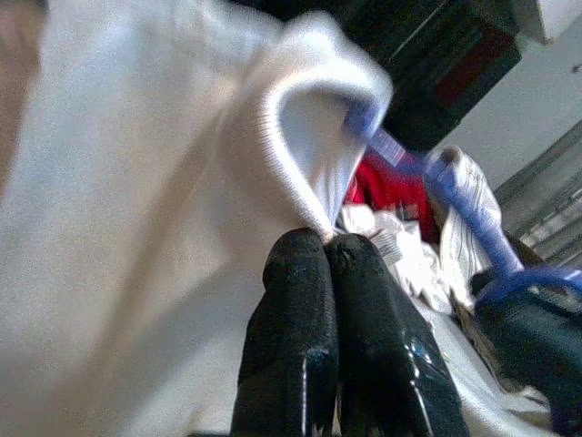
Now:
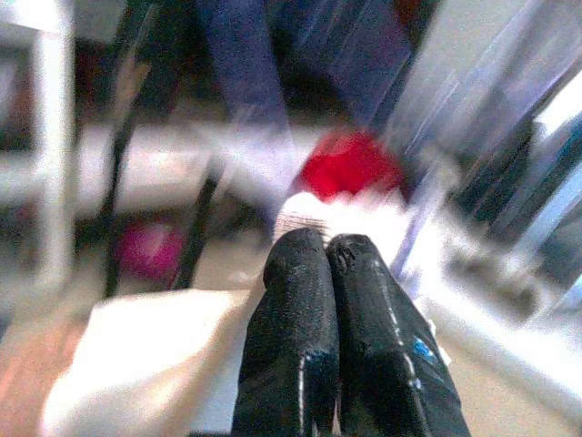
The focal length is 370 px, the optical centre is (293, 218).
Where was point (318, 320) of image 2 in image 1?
on the gripper
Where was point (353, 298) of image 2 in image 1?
on the gripper
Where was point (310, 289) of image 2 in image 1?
on the gripper
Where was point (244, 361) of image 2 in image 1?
on the gripper
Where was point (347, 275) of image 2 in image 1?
on the gripper
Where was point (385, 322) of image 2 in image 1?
on the gripper
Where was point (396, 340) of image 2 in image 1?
on the gripper
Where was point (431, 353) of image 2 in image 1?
on the gripper
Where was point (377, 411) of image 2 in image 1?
on the gripper
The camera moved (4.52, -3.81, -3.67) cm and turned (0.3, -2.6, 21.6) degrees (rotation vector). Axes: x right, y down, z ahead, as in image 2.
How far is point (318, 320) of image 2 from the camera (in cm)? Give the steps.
In image 1: it moves with the camera, so can't triangulate
Depth ≈ 6.2 cm
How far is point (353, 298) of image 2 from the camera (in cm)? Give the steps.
In image 1: it moves with the camera, so can't triangulate
Depth ≈ 6.8 cm
